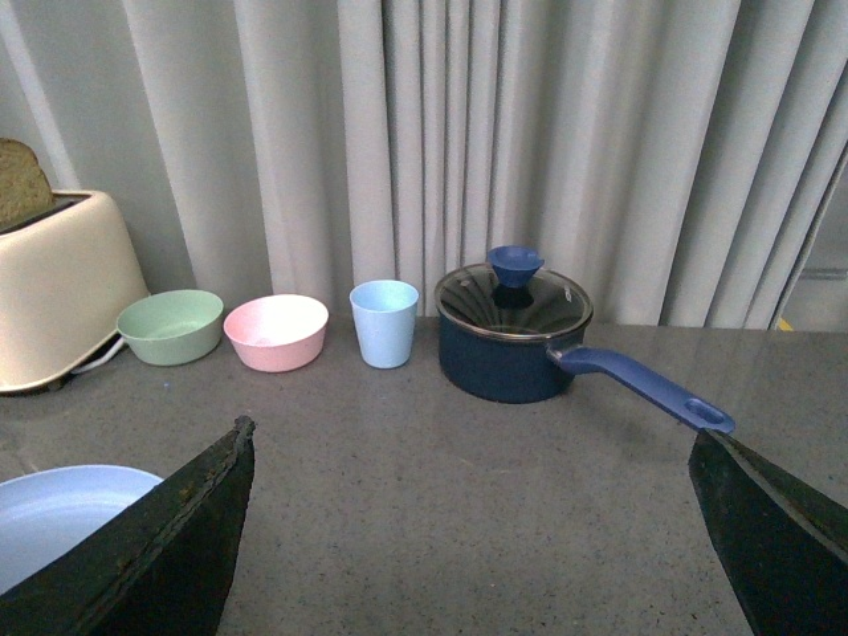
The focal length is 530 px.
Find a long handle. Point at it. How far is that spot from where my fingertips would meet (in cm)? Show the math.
Where the fingertips would meet: at (465, 443), depth: about 10.0 cm
Long handle: at (648, 387), depth: about 41.1 cm
Ahead = object depth - fingertip depth = 41.1 - 10.0 = 31.1 cm
Right of the fingertips: about 16.7 cm
Down from the fingertips: about 2.7 cm
Total distance = sqrt(ahead^2 + right^2 + down^2) = sqrt(31.1^2 + 16.7^2 + 2.7^2) = 35.4 cm
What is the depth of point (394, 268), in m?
0.674
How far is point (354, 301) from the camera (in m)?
0.600
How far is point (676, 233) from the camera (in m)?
0.630
